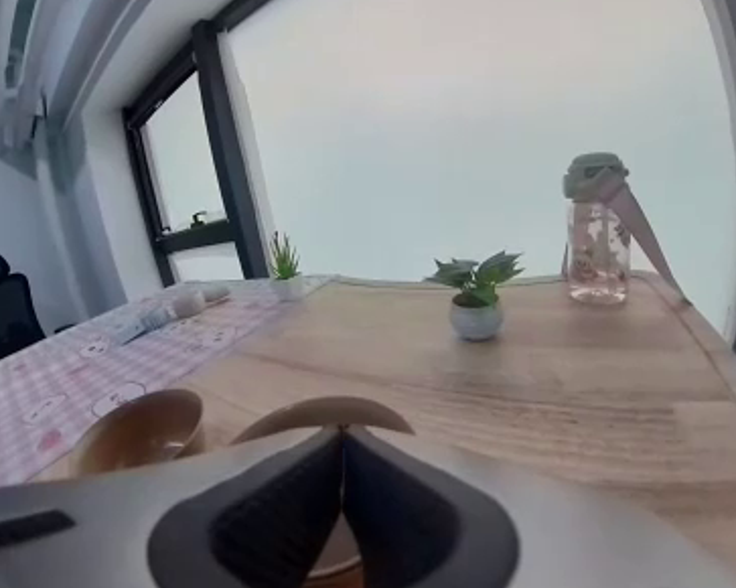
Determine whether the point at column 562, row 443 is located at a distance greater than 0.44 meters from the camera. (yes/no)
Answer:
No
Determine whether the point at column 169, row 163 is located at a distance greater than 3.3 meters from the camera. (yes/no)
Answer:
No
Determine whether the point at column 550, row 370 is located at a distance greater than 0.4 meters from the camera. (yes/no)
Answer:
No
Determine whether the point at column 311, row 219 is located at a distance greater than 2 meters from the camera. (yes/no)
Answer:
No
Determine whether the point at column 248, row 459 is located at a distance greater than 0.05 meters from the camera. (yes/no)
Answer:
Yes
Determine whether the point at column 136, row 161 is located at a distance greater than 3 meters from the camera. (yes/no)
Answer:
No
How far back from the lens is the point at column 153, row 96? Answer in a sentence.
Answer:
The depth is 1.237 meters.
